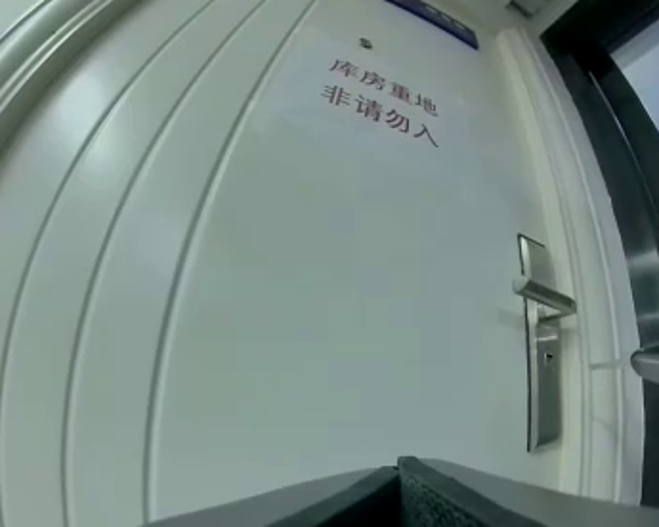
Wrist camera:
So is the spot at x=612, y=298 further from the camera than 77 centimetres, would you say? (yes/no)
No.
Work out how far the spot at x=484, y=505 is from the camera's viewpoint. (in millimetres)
53 millimetres.
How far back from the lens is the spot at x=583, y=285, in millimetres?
364 millimetres.
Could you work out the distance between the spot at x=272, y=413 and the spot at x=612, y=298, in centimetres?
55.8 centimetres.
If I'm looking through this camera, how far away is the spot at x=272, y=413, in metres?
0.230 metres.
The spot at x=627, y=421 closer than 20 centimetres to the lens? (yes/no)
No.
